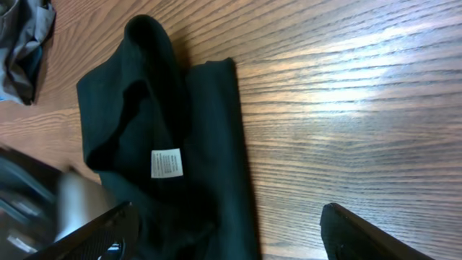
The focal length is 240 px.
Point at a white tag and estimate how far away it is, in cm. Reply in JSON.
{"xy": [166, 158], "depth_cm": 23.6}
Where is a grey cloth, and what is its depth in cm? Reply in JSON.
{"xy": [26, 21], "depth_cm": 37.3}
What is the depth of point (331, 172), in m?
0.181
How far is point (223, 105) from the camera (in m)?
0.216
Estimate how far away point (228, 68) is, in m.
0.214
